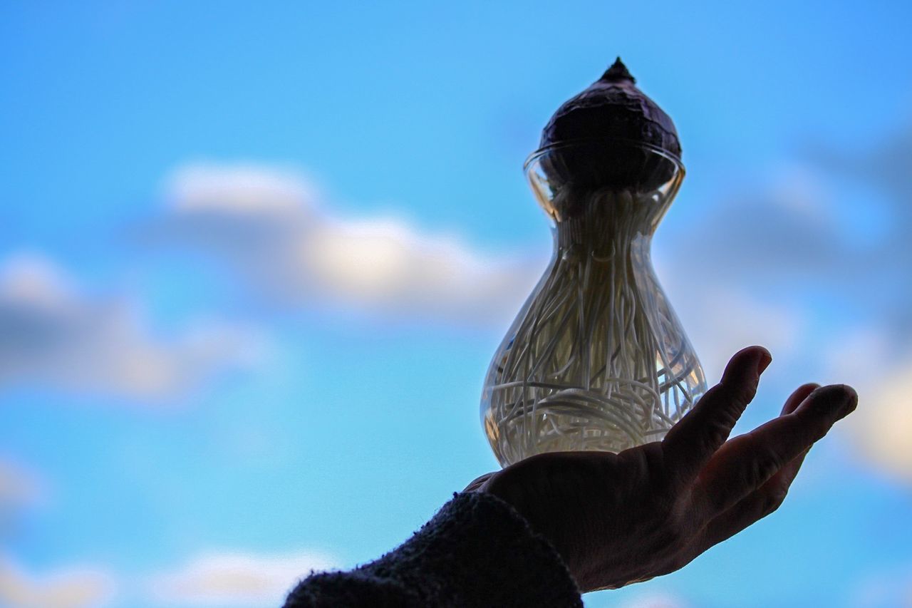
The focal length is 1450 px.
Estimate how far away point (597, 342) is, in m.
0.617
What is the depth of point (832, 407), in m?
0.574
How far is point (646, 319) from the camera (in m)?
0.622
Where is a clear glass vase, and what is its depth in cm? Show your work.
Pixel: (593, 312)
Edge pixels: (575, 449), (618, 140)
Span in the image = √((618 − 575)² + (449 − 140)²) = 312 px
Actual span ≈ 13.5 cm
Distance from the camera = focal length × actual span / span in the image = 1450 × 13.5 / 312 = 62.7 cm
